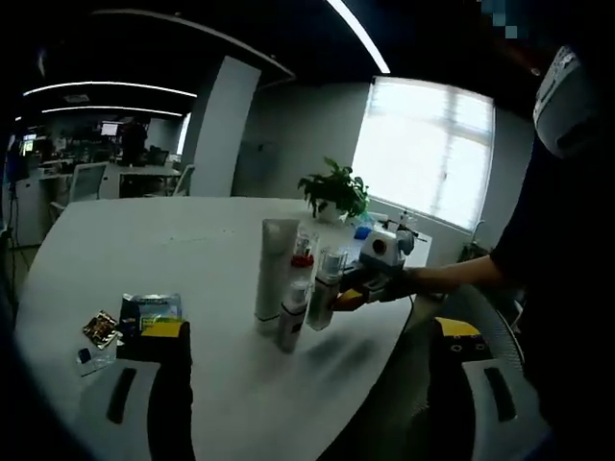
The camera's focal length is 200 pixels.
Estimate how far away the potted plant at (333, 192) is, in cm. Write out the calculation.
Actual span ≈ 32.6 cm
Endpoints: (317, 174), (354, 215)
Span in pixels = √((354 - 317)² + (215 - 174)²) = 55 px
Distance = focal length × actual span / span in pixels = 200 × 32.6 / 55 = 118.5 cm
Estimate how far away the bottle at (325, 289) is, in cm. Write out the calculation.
Actual span ≈ 3.1 cm
Endpoints: (314, 287), (337, 293)
Span in pixels = √((337 - 314)² + (293 - 287)²) = 24 px
Distance = focal length × actual span / span in pixels = 200 × 3.1 / 24 = 25.8 cm
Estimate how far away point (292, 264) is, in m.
0.284
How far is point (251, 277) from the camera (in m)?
0.441
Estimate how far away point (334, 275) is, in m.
0.245
